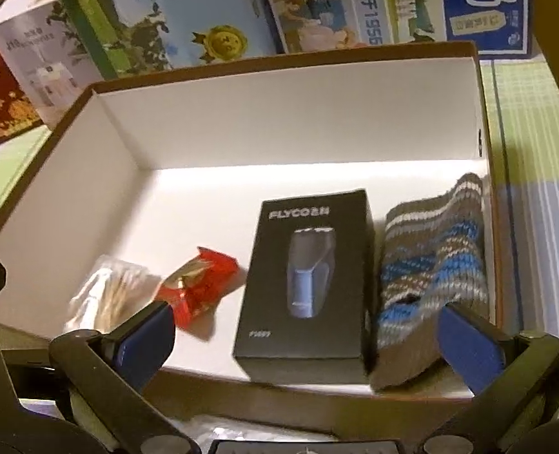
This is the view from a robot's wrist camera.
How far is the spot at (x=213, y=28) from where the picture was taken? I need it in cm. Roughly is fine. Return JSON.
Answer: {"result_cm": 47}
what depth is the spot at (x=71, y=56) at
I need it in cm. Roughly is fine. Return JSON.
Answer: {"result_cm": 52}
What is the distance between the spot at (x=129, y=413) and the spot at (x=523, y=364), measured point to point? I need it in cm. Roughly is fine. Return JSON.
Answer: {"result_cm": 7}
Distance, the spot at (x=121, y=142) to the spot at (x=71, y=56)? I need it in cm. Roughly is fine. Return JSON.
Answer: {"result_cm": 16}
